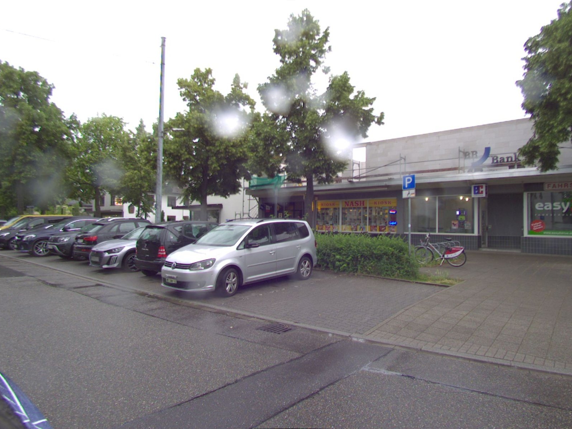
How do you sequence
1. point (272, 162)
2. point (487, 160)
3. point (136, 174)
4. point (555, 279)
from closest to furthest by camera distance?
1. point (555, 279)
2. point (272, 162)
3. point (487, 160)
4. point (136, 174)

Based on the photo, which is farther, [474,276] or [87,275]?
[87,275]

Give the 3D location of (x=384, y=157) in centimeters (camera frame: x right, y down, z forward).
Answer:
(592, -333, 2129)

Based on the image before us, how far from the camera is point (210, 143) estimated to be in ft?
73.3

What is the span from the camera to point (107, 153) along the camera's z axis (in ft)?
111

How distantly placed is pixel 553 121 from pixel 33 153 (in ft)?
102

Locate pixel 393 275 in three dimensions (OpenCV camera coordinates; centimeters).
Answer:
(299, 165, 983)

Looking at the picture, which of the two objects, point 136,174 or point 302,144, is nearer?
point 302,144

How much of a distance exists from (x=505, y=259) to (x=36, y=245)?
66.3 feet

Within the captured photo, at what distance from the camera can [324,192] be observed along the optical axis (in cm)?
2303

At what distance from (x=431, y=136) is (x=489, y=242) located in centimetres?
641

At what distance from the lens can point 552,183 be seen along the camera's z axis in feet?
53.0

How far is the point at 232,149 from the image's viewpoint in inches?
824

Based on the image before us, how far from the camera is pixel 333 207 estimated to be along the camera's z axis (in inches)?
950

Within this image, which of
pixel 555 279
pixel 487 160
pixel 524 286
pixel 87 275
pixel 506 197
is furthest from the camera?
pixel 506 197

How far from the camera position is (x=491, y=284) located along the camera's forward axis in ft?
28.7

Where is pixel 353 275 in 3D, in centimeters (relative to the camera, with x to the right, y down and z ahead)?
(195, 170, 1028)

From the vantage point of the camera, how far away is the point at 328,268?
11.2 m

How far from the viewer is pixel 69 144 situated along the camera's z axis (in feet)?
110

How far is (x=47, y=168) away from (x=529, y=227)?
32.8 m

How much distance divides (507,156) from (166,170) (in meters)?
19.0

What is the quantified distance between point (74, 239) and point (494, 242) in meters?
19.8
